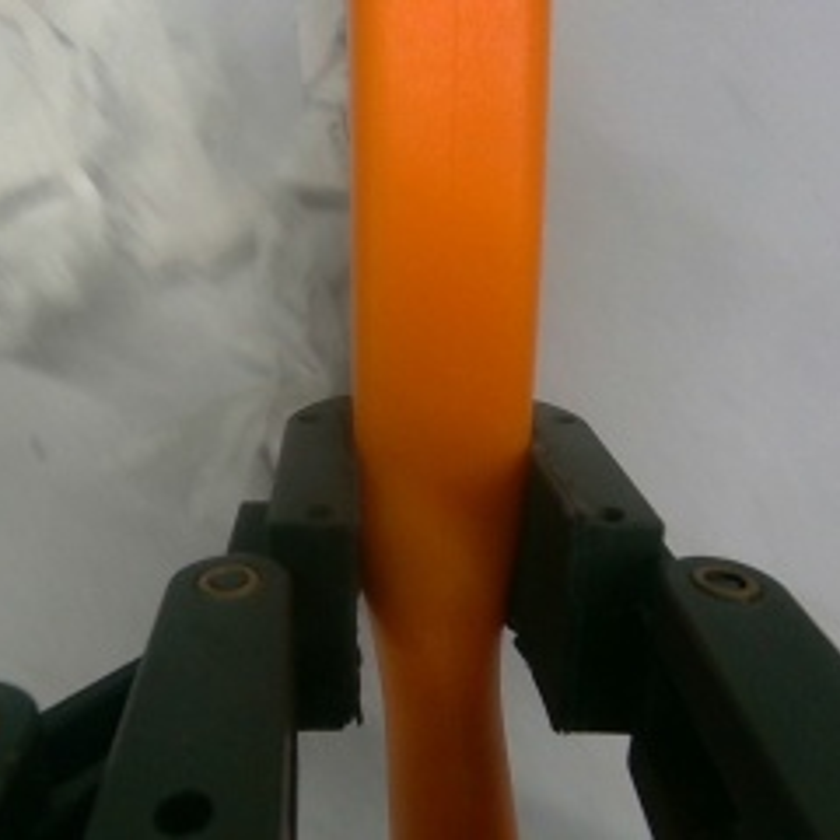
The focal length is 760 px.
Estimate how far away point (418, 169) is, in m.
0.082
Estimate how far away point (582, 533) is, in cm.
7.5
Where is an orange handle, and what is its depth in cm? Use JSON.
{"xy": [449, 54], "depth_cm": 7.9}
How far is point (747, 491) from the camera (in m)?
0.155
